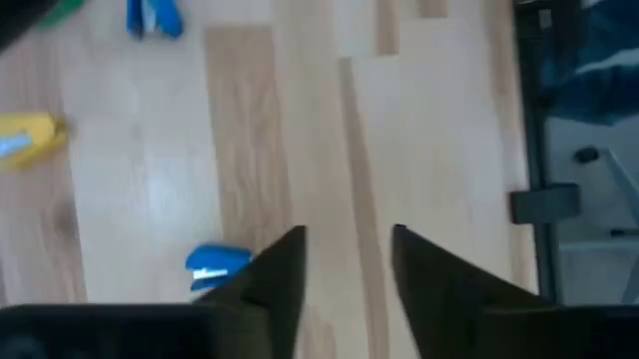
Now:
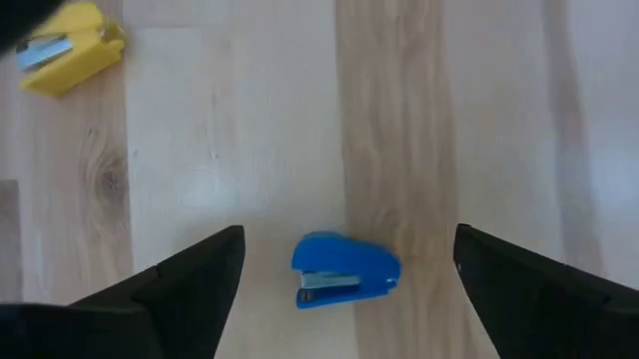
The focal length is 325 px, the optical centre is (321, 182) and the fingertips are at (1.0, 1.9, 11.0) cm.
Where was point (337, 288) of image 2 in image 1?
[214, 278]
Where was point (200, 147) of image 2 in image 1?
[126, 195]
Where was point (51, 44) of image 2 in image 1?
[15, 137]
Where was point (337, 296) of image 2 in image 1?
[214, 282]
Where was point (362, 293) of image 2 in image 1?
[229, 278]
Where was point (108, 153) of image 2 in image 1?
[61, 202]
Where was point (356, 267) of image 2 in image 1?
[224, 263]
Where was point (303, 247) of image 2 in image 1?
[193, 255]
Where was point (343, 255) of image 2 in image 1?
[216, 257]
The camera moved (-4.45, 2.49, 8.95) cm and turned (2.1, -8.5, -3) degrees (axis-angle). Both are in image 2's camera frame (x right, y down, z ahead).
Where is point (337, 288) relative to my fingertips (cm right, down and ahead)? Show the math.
Match in image 1: (214, 278)
Lens distortion: small
Without the rotation = (214, 278) rotated by (-2.1, 8.5, 3) degrees = (259, 283)
Shift in x = 259 - 337 = -78 px
Pixels from centre = 259 - 321 = -62 px
Depth = (focal length * move right - pixels from centre * move ahead) / shift = (325 * (-4.45) - (-62) * 8.95) / (-78) = (-1446.25 - (-554.9)) / (-78) = -891.35 / (-78) = 11.4 cm
Right of the camera = (x - centre x) * depth / focal length = (337 - 321) * 11.4 / 325 = 0.6 cm
Down from the camera = (y - centre y) * depth / focal length = (288 - 182) * 11.4 / 325 = 3.7 cm
From the fingertips = (right, down, depth) - fingertips = (0.6, 3.7, 11.4) - (1.0, 1.9, 11.0) = (-0.4, 1.8, 0.4) cm
Would the fingertips close on that exact spot? no
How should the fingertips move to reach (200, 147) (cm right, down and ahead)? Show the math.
Match in image 1: (126, 195)
Lens distortion: small
Without the rotation = (126, 195) rotated by (-2.1, 8.5, 3) degrees = (186, 197)
Shift in y = 197 - 147 = 50 px
Pixels from centre = 197 - 182 = 15 px
Depth = (focal length * move down - pixels from centre * move ahead) / shift = (325 * 2.49 - 15 * 8.95) / 50 = (809.25 - 134.25) / 50 = 675 / 50 = 13.5 cm
Right of the camera = (x - centre x) * depth / focal length = (200 - 321) * 13.5 / 325 = -5.0 cm
Down from the camera = (y - centre y) * depth / focal length = (147 - 182) * 13.5 / 325 = -1.5 cm
From the fingertips = (right, down, depth) - fingertips = (-5.0, -1.5, 13.5) - (1.0, 1.9, 11.0) = (-6.0, -3.4, 2.5) cm
Would the fingertips close on that exact spot? no
